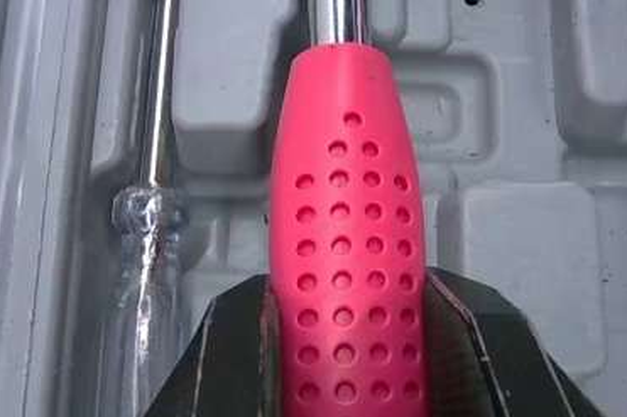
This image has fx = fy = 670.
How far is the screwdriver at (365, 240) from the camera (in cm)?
9.4
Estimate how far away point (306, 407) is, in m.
0.08
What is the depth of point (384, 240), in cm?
9.0
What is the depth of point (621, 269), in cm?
11.3
